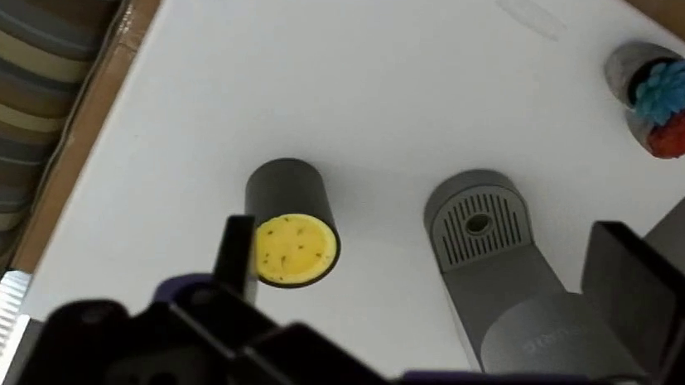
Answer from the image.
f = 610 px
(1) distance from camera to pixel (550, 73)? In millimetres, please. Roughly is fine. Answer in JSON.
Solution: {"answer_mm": 616}
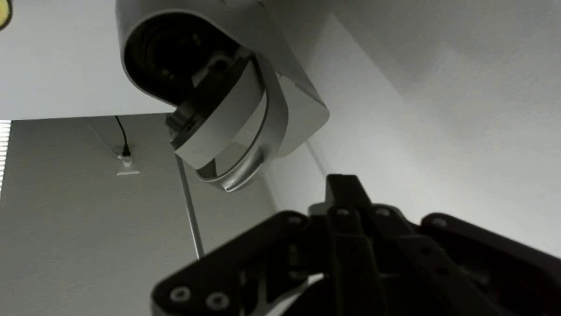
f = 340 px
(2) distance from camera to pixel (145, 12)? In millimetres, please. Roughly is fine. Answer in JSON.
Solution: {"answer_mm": 318}
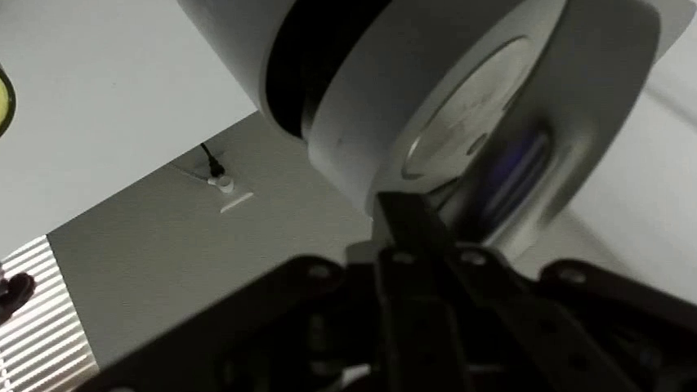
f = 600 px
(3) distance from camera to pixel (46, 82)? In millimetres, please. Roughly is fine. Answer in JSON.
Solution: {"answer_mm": 488}
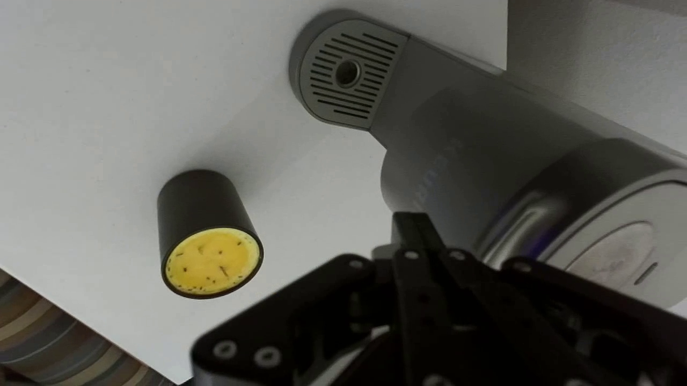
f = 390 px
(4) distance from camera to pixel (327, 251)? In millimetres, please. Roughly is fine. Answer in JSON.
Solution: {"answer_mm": 582}
